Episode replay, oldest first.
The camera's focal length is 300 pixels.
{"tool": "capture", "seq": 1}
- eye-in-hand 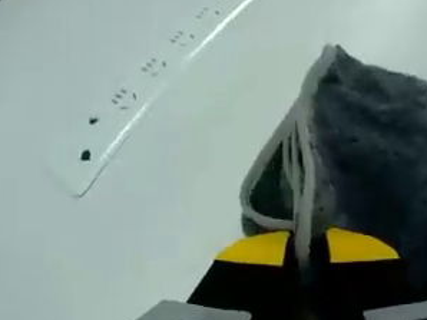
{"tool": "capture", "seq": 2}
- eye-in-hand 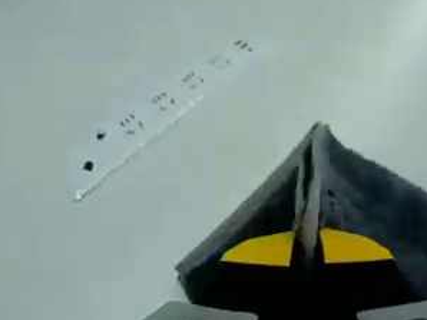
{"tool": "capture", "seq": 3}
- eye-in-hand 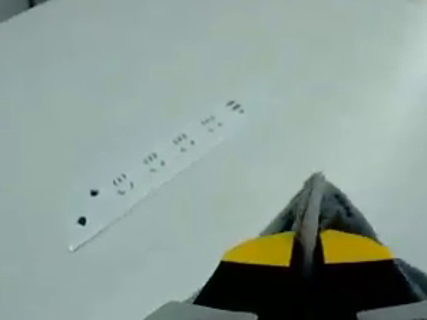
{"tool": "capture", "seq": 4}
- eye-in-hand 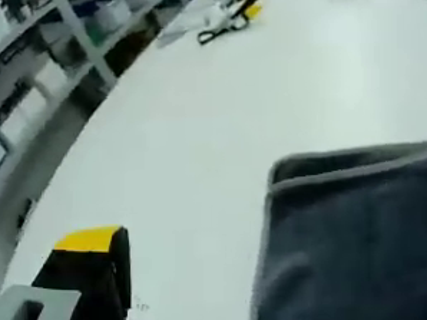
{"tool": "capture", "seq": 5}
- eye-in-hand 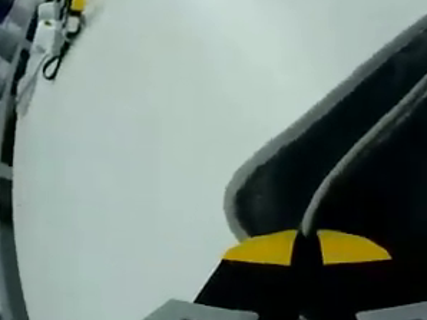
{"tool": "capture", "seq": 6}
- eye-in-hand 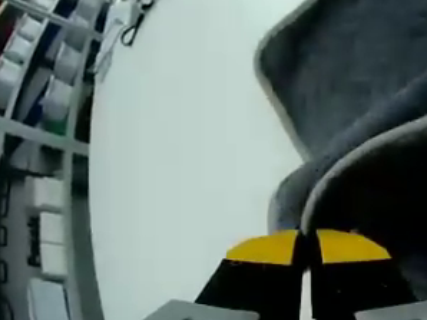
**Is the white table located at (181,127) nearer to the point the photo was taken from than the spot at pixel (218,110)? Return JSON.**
{"value": false}

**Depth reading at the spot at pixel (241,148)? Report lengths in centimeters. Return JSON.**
{"value_cm": 31}

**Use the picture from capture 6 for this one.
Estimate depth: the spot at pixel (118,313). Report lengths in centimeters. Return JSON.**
{"value_cm": 61}

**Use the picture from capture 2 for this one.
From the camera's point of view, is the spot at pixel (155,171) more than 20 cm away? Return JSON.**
{"value": true}

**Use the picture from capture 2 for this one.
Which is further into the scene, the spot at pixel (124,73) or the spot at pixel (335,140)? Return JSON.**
{"value": "spot at pixel (124,73)"}

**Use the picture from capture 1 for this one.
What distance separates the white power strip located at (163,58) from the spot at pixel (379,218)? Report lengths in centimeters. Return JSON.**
{"value_cm": 23}

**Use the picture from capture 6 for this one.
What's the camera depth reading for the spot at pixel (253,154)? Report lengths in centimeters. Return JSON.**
{"value_cm": 29}

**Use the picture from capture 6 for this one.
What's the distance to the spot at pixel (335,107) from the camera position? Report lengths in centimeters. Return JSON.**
{"value_cm": 20}

